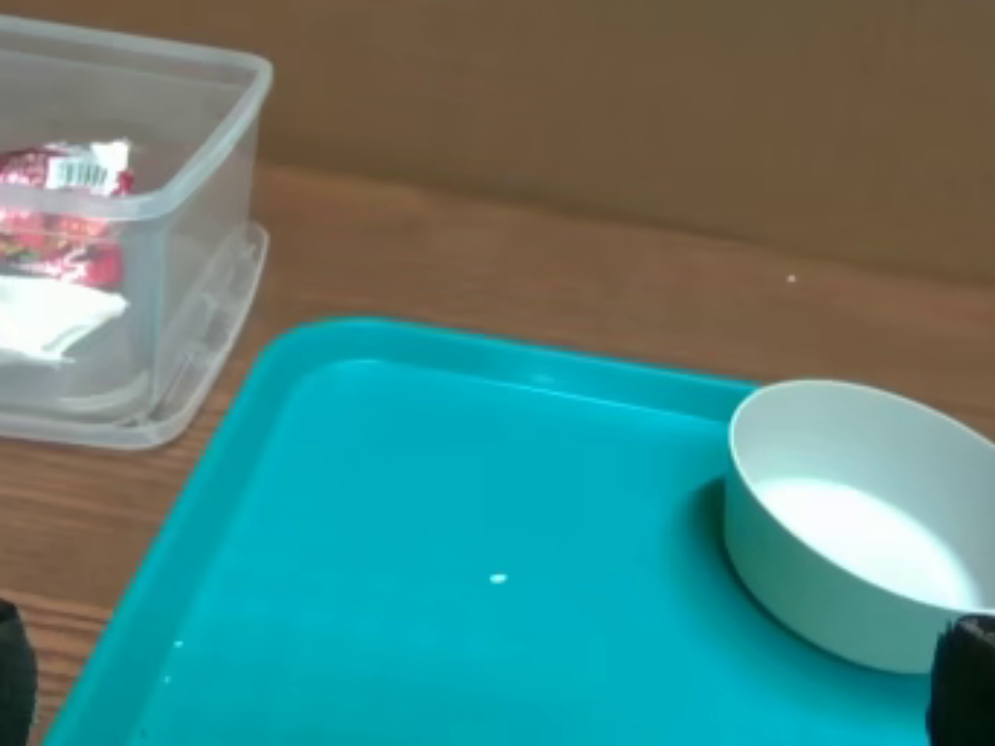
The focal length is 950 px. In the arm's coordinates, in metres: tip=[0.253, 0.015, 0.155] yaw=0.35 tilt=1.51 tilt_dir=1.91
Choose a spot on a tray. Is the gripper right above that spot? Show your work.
Tray: pixel (442, 645)
Where the gripper would land: below the picture
Offset right in the picture ≈ 0.012 m
Offset up in the picture ≈ 0.141 m
Picture right, in the arm's axes = (cos(yaw), sin(yaw)) = (cos(0.35), sin(0.35)) = (0.939, 0.343)
Picture up, in the arm's axes = (-sin(yaw), cos(yaw)) = (-0.343, 0.939)
Move = offset right · picture right + offset up · picture up = 0.012 · (0.939, 0.343) + 0.141 · (-0.343, 0.939) = (-0.037, 0.137) m
Target = tip + move = (0.253, 0.015) + (-0.037, 0.137) = (0.216, 0.152) m
Distance to move = √((-0.037)² + 0.137²) = 0.142 m
Lined up (within 0.02 m)? 0.142 ≥ 0.02, so no
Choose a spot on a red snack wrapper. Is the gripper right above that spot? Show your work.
Red snack wrapper: pixel (24, 242)
Where the gripper would land: below the picture
Offset right in the picture ≈ -0.146 m
Offset up in the picture ≈ 0.224 m
Picture right, in the arm's axes = (cos(yaw), sin(yaw)) = (cos(0.35), sin(0.35)) = (0.939, 0.343)
Picture up, in the arm's axes = (-sin(yaw), cos(yaw)) = (-0.343, 0.939)
Move = offset right · picture right + offset up · picture up = -0.146 · (0.939, 0.343) + 0.224 · (-0.343, 0.939) = (-0.214, 0.160) m
Target = tip + move = (0.253, 0.015) + (-0.214, 0.160) = (0.039, 0.175) m
Distance to move = √((-0.214)² + 0.160²) = 0.267 m
Lined up (within 0.02 m)? 0.267 ≥ 0.02, so no
